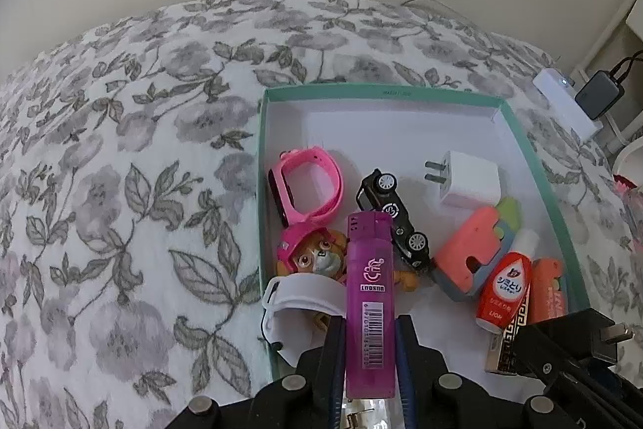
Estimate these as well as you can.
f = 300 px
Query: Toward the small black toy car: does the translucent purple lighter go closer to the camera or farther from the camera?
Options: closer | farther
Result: farther
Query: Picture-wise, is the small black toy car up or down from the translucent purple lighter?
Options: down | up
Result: up
